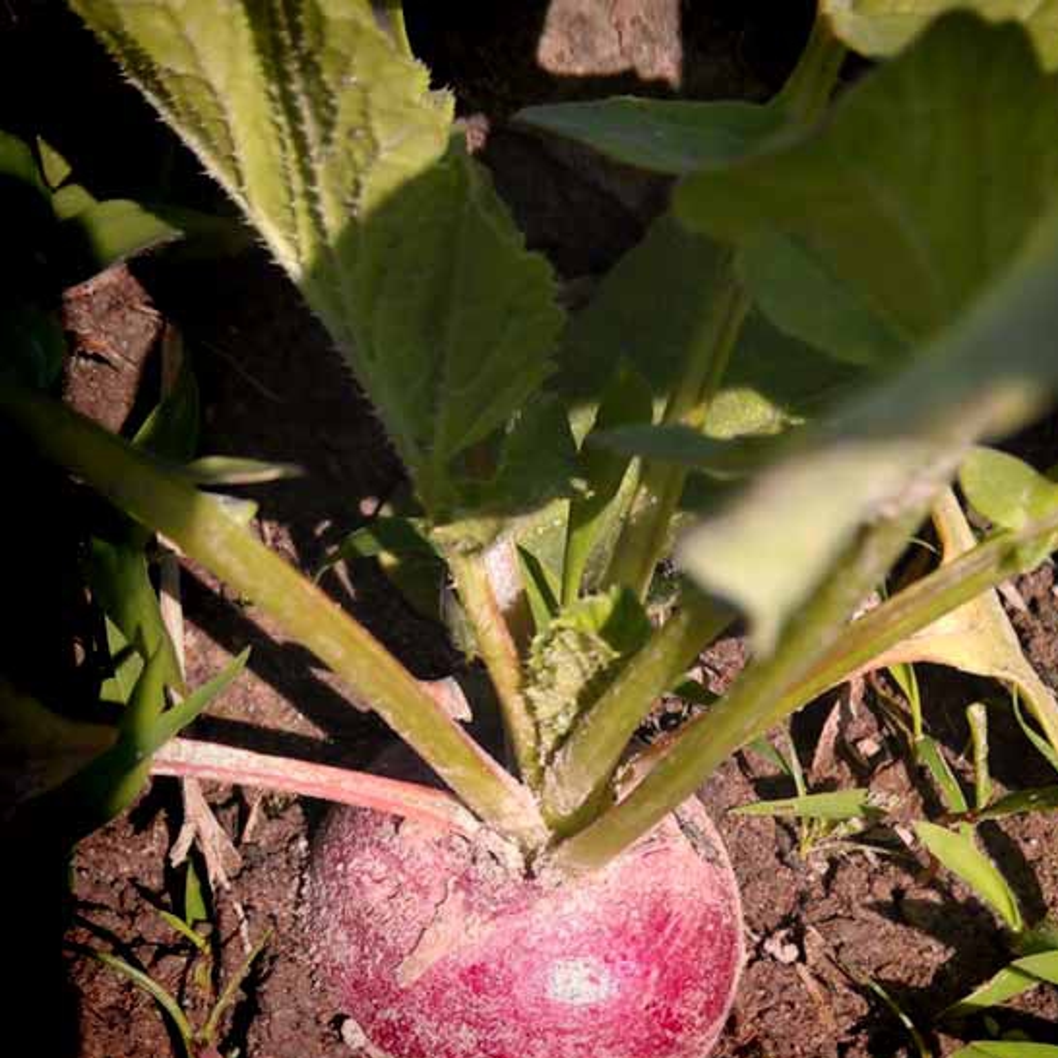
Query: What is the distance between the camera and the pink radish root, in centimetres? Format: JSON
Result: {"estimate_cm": 21.2}
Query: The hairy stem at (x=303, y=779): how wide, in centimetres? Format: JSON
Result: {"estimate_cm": 0.4}
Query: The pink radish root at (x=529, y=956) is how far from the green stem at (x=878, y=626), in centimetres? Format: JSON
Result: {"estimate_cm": 6.0}
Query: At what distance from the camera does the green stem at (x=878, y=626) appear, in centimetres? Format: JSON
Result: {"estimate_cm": 18.7}
